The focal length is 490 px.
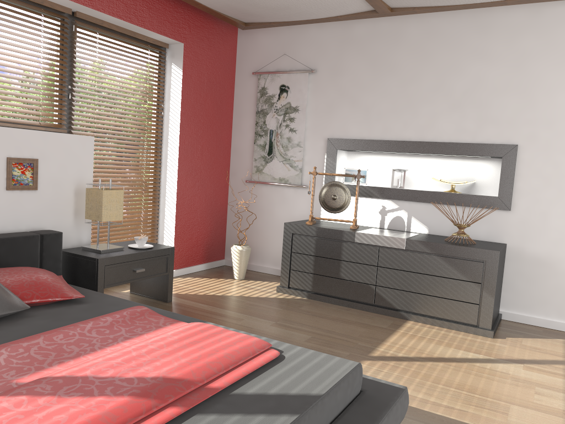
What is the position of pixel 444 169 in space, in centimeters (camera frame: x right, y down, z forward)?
(142, -37, 429)

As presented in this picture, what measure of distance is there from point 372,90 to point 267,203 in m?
1.49

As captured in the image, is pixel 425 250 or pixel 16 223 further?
pixel 425 250

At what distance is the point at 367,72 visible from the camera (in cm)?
433

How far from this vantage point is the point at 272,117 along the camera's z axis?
4.81m

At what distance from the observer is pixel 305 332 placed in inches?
127

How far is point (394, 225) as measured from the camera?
4.27m

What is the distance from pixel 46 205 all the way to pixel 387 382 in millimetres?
2420

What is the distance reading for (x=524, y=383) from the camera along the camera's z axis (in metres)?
2.66

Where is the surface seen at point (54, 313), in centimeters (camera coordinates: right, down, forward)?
(-108, 48, 233)

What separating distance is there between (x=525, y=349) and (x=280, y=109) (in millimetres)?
2949

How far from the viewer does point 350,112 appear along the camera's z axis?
174 inches

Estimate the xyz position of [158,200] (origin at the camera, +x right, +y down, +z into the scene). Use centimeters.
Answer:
(-114, -10, 449)

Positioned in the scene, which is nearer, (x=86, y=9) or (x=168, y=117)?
(x=86, y=9)

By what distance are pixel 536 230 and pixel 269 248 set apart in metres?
2.40

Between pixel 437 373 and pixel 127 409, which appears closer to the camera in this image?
pixel 127 409

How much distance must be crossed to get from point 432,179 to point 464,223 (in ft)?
1.79

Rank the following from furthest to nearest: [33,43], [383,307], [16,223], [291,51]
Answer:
1. [291,51]
2. [383,307]
3. [33,43]
4. [16,223]

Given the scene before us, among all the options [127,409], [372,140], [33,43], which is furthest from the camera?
[372,140]

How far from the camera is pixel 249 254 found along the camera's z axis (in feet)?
15.0

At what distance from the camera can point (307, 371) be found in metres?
1.86

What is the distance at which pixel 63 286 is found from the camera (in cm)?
254

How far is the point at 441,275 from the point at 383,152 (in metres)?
1.31
